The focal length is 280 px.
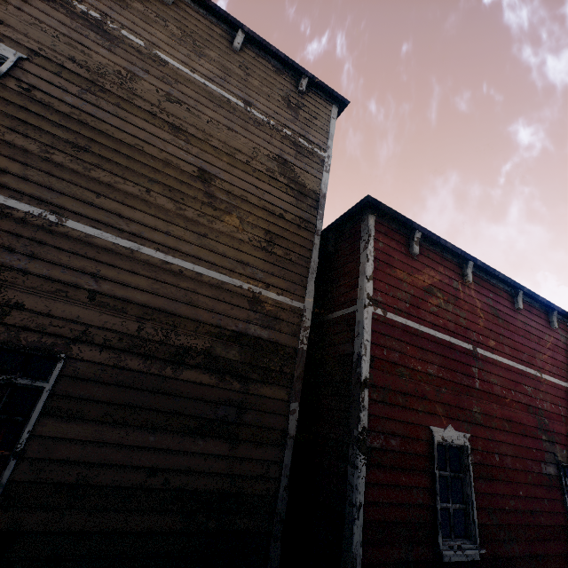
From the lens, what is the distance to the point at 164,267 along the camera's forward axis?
4344 mm

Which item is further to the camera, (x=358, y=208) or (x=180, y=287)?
(x=358, y=208)

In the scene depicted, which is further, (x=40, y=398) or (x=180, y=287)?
(x=180, y=287)

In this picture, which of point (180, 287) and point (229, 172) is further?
point (229, 172)

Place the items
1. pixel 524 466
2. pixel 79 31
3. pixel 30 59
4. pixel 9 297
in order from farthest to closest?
1. pixel 524 466
2. pixel 79 31
3. pixel 30 59
4. pixel 9 297

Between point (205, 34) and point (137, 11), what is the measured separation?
1363 millimetres

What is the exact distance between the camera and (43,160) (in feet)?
13.2

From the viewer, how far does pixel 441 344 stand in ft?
18.1

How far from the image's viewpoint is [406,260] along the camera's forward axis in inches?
227

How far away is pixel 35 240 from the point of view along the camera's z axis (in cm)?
368

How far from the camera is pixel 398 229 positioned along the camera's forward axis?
19.5 ft

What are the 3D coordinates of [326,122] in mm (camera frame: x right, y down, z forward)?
(1104, -4242, 7438)

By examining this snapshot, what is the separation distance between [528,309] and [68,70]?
11.3 m

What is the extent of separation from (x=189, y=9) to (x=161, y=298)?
666 centimetres

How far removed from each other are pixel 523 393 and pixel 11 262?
31.3 feet

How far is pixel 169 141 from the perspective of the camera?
5.05 m

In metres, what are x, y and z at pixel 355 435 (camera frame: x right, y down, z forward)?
(1.01, 2.15, 4.03)

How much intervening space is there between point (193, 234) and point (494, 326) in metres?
6.95

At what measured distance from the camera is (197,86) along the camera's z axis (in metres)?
5.75

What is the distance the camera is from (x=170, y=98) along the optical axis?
211 inches

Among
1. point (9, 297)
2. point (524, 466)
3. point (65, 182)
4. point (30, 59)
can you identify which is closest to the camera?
point (9, 297)

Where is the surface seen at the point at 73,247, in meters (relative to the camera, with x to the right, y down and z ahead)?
(-2.86, -0.50, 3.86)

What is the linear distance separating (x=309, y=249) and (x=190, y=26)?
5515 millimetres
